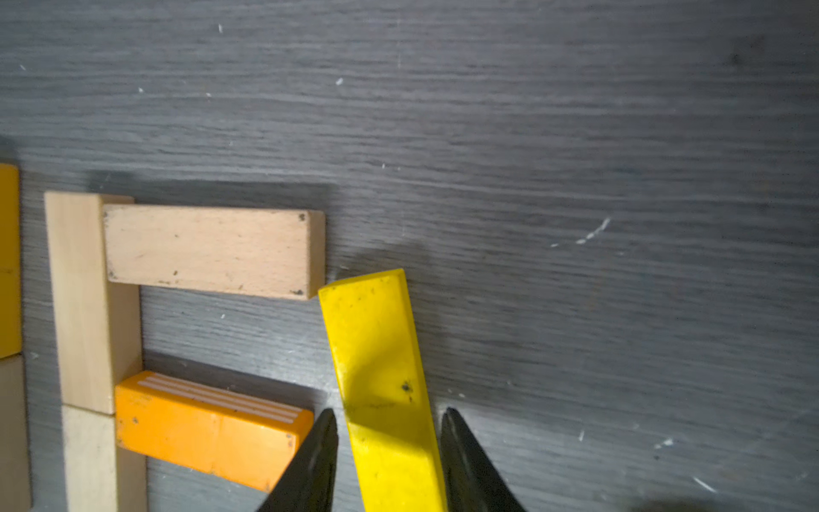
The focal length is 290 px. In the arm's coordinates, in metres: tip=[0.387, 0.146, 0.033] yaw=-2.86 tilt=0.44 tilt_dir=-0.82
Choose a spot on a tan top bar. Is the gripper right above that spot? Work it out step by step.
Tan top bar: at (213, 251)
Where the gripper would land: (399, 419)
Offset right in the image ≈ -0.071 m
Offset up in the image ≈ 0.052 m
Image right, in the arm's axes = (cos(yaw), sin(yaw)) = (cos(-2.86), sin(-2.86)) = (-0.961, -0.278)
Image up, in the arm's axes = (-sin(yaw), cos(yaw)) = (0.278, -0.961)
Move = offset right · image right + offset up · image up = -0.071 · (-0.961, -0.278) + 0.052 · (0.278, -0.961) = (0.083, -0.030) m
New position = tip + move = (0.387, 0.146) + (0.083, -0.030) = (0.470, 0.116) m
Length of the move = √(0.083² + (-0.030)²) = 0.088 m
Lined up (within 0.02 m)? 0.088 ≥ 0.02, so no
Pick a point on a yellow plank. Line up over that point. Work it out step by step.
Yellow plank: at (377, 344)
Where the gripper would land: (399, 419)
Offset right in the image ≈ -0.008 m
Offset up in the image ≈ 0.024 m
Image right, in the arm's axes = (cos(yaw), sin(yaw)) = (cos(-2.86), sin(-2.86)) = (-0.961, -0.278)
Image up, in the arm's axes = (-sin(yaw), cos(yaw)) = (0.278, -0.961)
Move = offset right · image right + offset up · image up = -0.008 · (-0.961, -0.278) + 0.024 · (0.278, -0.961) = (0.014, -0.021) m
New position = tip + move = (0.387, 0.146) + (0.014, -0.021) = (0.401, 0.125) m
Length of the move = √(0.014² + (-0.021)²) = 0.025 m
Already lined up (within 0.02 m)? 0.025 ≥ 0.02, so no
